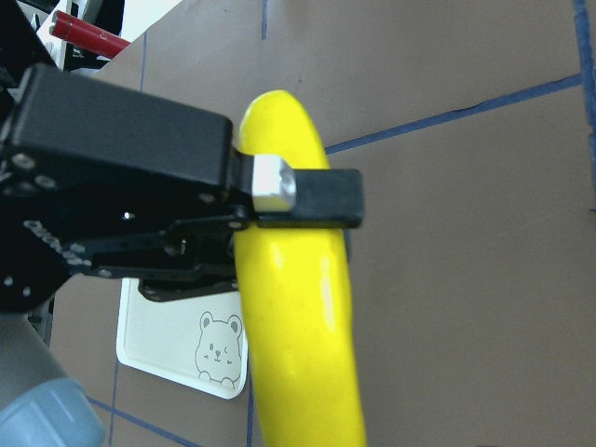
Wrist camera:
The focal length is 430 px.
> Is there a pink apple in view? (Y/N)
N
